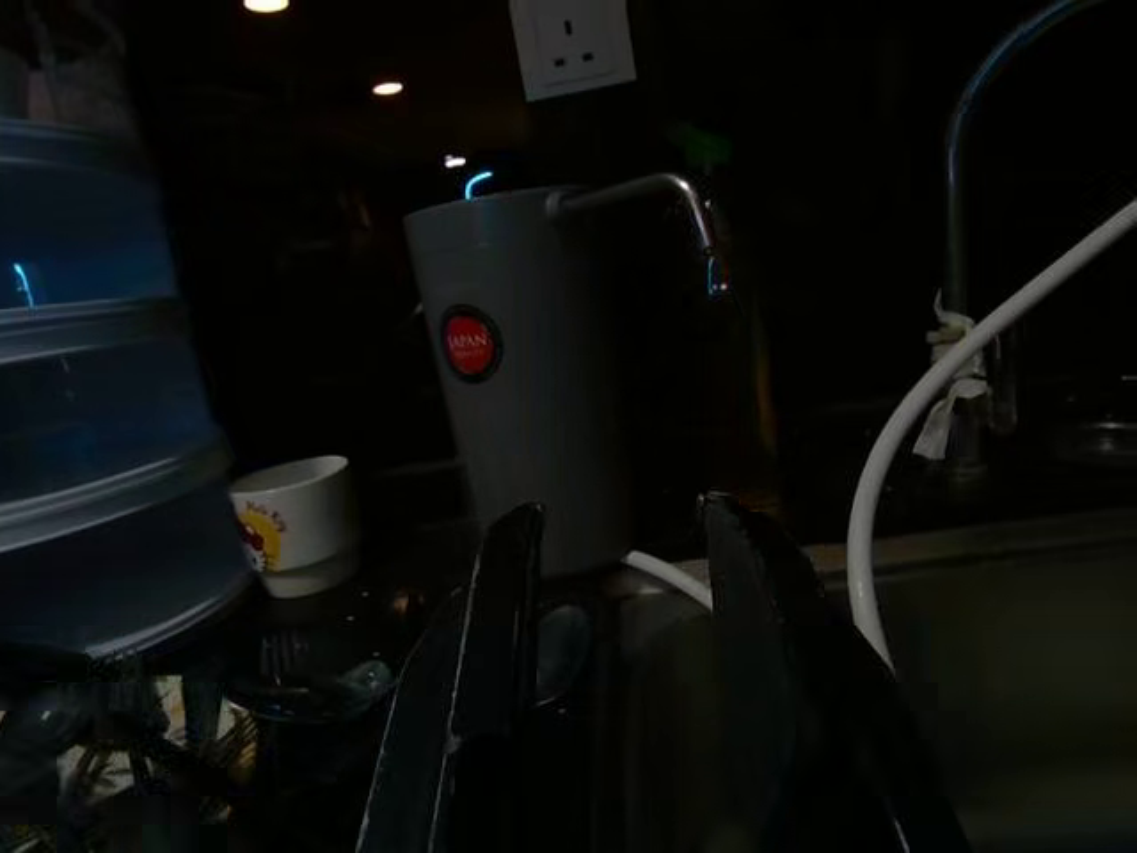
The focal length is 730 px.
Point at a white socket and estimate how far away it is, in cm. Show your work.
Location: (569, 43)
Edges: (518, 51), (630, 33)
Span in pixels = √((630 − 518)² + (51 − 33)²) = 113 px
True span ≈ 8.0 cm
Depth = focal length × true span / span in pixels = 730 × 8.0 / 113 = 51.7 cm
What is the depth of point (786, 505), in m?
0.523
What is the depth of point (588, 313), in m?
0.439
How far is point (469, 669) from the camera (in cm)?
7.1
